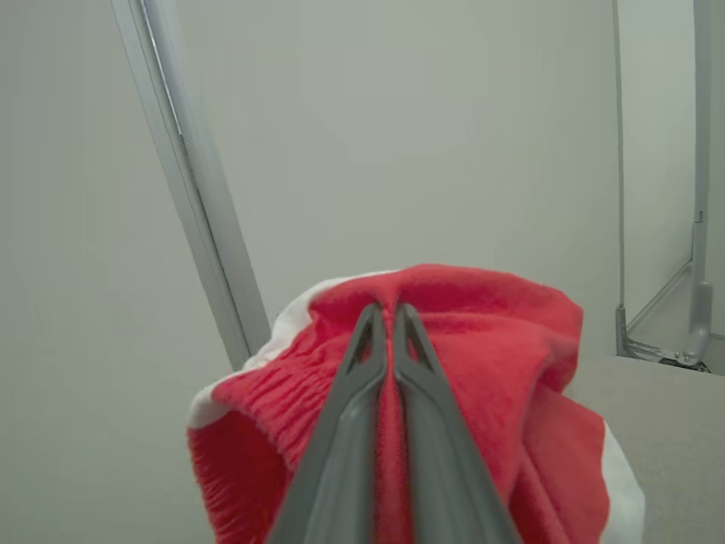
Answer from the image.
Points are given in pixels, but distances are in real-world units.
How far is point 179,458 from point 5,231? 33.9 cm
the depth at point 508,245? 81.7 cm
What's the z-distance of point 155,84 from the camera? 47.8 cm
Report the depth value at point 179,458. 51.0 cm
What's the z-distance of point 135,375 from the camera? 48.0 cm
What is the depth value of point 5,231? 41.0 cm
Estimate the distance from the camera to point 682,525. 28.9 cm
